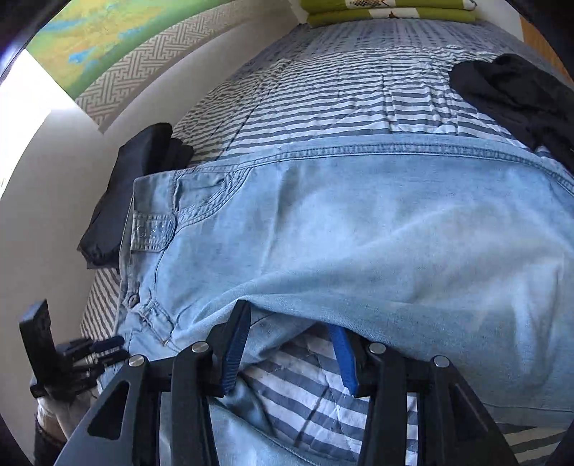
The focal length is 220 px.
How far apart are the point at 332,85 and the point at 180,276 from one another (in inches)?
14.43

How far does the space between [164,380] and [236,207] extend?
0.19m

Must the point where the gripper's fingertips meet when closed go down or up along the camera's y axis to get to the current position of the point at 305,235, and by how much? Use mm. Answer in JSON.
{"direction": "up", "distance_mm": 48}

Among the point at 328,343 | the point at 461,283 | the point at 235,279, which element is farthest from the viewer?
the point at 235,279

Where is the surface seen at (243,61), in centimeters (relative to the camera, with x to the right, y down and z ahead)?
(-18.2, -82.2, 70.9)

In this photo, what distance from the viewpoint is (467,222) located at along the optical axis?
0.375 feet

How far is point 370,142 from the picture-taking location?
171 mm

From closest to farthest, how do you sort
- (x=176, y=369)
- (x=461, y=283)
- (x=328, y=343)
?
(x=176, y=369) → (x=461, y=283) → (x=328, y=343)

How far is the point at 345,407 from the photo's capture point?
11.8 cm

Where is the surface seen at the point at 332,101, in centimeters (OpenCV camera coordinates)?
(6.9, -21.6, 27.0)

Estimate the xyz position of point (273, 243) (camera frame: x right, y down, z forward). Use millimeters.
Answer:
(-10, -5, 197)

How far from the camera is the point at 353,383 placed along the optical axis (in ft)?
0.21

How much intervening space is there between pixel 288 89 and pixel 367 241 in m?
0.37

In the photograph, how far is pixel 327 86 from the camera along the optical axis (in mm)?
300

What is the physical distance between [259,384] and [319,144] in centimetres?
22.0

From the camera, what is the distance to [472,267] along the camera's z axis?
0.336ft

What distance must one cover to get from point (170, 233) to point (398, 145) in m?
0.28

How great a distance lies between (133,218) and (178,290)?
141 millimetres

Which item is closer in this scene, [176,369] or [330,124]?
[176,369]

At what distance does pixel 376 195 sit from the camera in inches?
6.41

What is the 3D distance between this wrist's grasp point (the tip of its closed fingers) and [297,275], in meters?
0.02

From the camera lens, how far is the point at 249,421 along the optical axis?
0.13 metres

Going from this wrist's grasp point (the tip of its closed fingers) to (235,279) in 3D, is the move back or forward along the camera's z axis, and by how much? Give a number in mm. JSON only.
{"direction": "forward", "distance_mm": 72}

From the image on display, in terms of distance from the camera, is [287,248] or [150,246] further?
[150,246]

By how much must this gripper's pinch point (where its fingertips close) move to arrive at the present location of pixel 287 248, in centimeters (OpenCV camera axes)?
(0.1, -3.7, 5.9)

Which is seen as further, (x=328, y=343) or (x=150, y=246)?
(x=150, y=246)

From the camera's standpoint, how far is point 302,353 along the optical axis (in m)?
0.15
